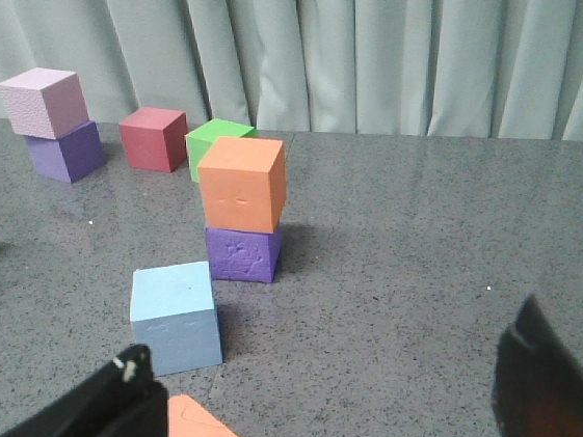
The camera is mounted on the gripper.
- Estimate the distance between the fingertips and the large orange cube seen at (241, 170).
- 0.320 m
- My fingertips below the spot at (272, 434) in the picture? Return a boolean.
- False
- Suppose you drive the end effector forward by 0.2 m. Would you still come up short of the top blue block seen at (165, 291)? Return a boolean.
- True
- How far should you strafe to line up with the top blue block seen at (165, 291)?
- 0.119 m left
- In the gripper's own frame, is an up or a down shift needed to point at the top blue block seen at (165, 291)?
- Down
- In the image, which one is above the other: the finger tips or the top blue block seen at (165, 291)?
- The top blue block seen at (165, 291)
